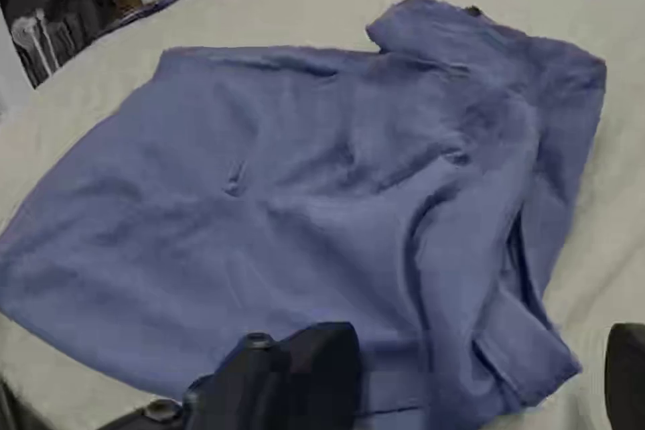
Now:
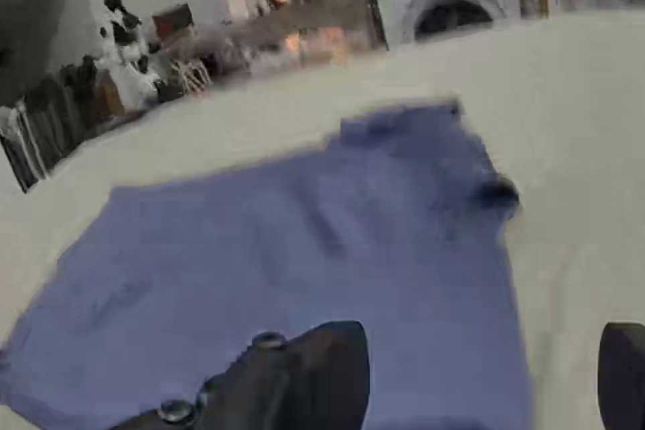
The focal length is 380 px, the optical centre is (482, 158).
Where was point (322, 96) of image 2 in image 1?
out of view
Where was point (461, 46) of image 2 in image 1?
out of view
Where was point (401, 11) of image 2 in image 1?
out of view
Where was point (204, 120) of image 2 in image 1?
[223, 7]
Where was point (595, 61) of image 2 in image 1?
out of view
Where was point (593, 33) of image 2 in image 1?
out of view
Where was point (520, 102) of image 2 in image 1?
out of view
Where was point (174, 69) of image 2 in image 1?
out of view
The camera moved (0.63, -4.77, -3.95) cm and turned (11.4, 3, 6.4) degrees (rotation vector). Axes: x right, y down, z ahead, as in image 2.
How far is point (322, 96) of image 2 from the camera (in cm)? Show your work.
Match in image 1: out of view, so can't triangulate
Depth by eye: about 75.2 cm
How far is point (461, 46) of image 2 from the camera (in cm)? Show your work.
Match in image 1: out of view, so can't triangulate
Depth by eye: about 94.8 cm
